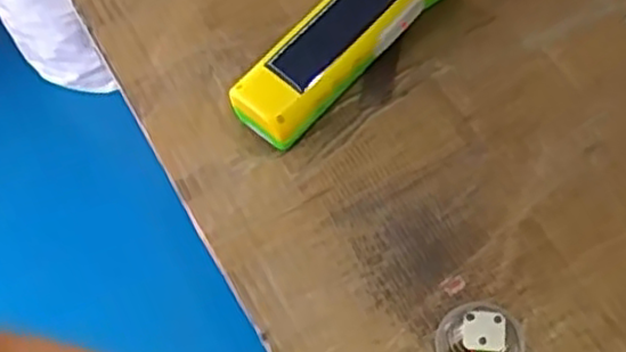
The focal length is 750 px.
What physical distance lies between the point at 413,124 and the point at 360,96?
37 mm

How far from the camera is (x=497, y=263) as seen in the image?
1.274ft

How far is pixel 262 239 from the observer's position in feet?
1.342

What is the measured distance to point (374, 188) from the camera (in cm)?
42.2

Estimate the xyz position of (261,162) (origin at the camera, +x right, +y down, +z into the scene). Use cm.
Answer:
(-2.9, -0.7, 44.1)

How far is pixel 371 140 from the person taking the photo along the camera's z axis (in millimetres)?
437

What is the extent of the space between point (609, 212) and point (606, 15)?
142 mm

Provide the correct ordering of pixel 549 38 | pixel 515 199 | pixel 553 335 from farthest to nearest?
1. pixel 549 38
2. pixel 515 199
3. pixel 553 335

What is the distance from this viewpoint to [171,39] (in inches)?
19.33

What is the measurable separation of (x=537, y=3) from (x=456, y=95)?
0.088 meters

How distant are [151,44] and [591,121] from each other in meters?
0.273

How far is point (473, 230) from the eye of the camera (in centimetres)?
40.0

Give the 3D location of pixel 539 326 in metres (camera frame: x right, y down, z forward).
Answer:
(0.117, 0.077, 0.371)

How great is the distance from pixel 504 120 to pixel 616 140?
6.5 centimetres

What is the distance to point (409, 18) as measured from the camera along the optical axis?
17.86 inches

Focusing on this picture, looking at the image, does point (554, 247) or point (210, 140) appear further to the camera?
point (210, 140)

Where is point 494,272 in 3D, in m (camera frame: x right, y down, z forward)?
(0.096, 0.051, 0.386)

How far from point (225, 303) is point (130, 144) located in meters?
0.370

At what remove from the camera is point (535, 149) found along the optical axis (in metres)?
0.418

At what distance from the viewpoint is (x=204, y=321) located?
155.0cm

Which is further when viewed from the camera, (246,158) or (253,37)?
(253,37)

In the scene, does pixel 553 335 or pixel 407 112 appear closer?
pixel 553 335

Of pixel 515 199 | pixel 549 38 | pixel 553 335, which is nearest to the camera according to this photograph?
pixel 553 335
